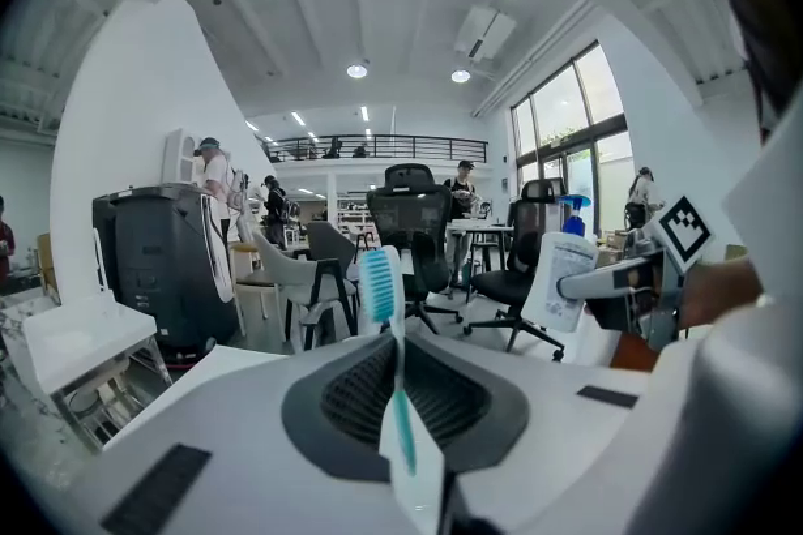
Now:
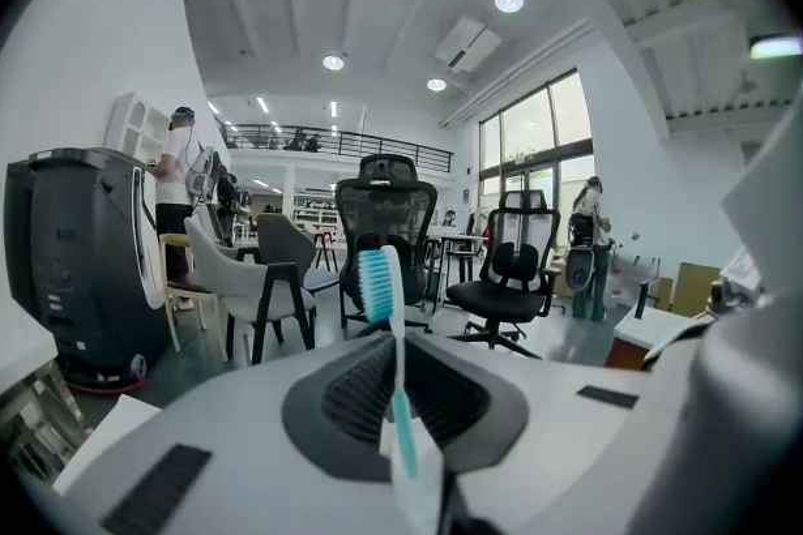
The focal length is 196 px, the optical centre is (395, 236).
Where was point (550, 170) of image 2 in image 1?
[587, 151]
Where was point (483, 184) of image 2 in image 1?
[521, 171]
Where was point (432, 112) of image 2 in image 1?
[461, 104]
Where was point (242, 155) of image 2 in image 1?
[285, 168]
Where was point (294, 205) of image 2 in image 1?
[338, 208]
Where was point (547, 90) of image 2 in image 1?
[573, 67]
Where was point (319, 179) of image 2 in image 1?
[358, 182]
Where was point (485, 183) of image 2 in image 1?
[523, 170]
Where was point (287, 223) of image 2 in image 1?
[330, 228]
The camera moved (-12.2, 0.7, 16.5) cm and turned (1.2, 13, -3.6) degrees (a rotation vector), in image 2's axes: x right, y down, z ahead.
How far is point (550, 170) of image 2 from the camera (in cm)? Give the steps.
Match in image 1: (587, 151)
Lens distortion: too large to triangulate
Depth by eye ~ 343.1 cm
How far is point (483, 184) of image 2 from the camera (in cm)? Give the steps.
Match in image 1: (521, 171)
Lens distortion: too large to triangulate
Depth by eye ~ 533.4 cm
